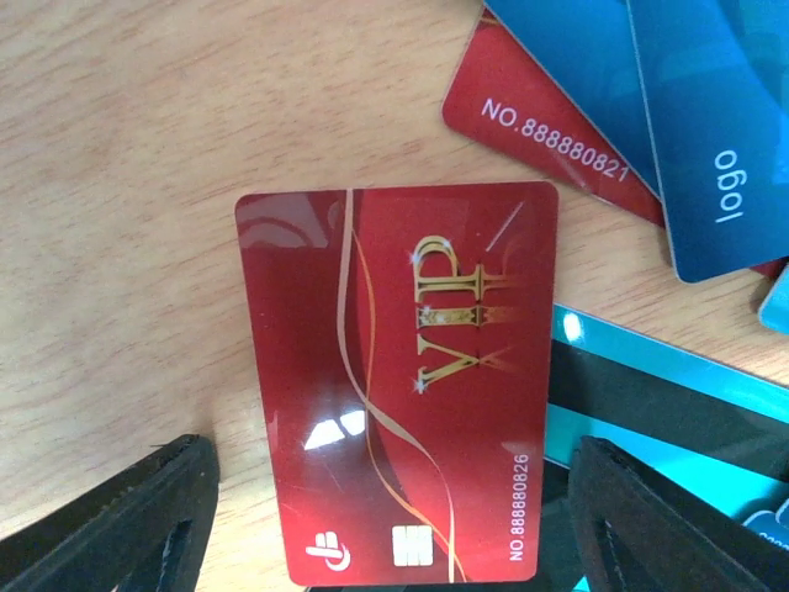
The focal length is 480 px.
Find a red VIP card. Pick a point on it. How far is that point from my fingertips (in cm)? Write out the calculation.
Where the fingertips would meet: pixel (393, 463), depth ≈ 9.5 cm
Red VIP card: pixel (401, 305), depth ≈ 8.6 cm
Ahead = object depth − fingertip depth = 8.6 − 9.5 = -0.9 cm
Right of the fingertips ≈ 0.1 cm
Down from the fingertips ≈ -3.2 cm
Straight-line distance = √(ahead² + right² + down²) = √((-0.9)² + 0.1² + (-3.2)²) = 3.3 cm
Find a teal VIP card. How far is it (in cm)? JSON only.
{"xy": [713, 56], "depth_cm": 7.1}
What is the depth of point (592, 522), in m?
0.09
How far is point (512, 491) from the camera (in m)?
0.10
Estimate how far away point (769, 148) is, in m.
0.07
